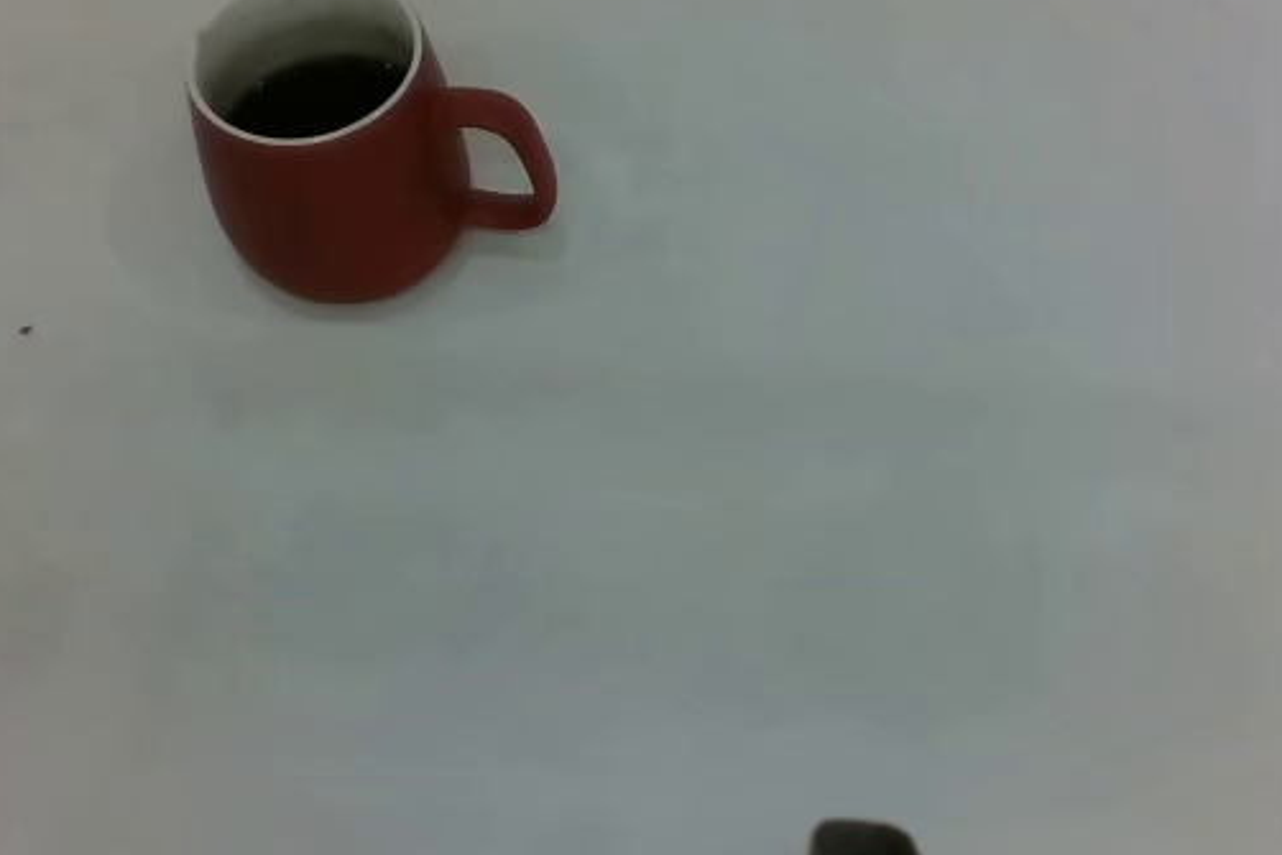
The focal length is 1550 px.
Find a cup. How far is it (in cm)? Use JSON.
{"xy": [335, 200], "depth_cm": 52.4}
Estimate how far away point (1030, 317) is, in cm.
57.2
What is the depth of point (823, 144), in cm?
61.4
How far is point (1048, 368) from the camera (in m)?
0.56
